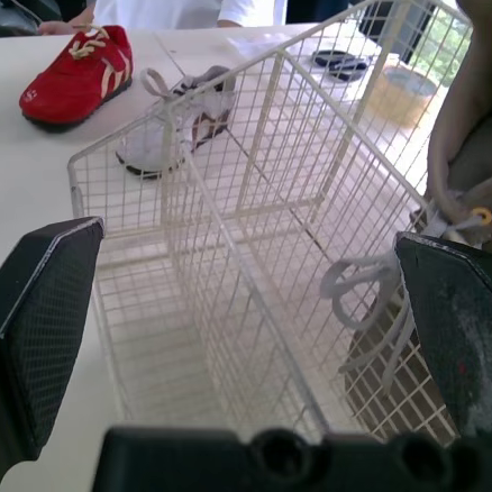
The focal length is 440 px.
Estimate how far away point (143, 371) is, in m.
0.292
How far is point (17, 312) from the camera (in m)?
0.061
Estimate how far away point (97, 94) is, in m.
0.486
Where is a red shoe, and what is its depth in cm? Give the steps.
Pixel: (92, 70)
Edges: (60, 54), (98, 106)
Span in the image = √((98 - 60)² + (106 - 54)²) = 64 px
True span ≈ 6.9 cm
Depth = focal length × true span / span in the image = 440 × 6.9 / 64 = 47.4 cm
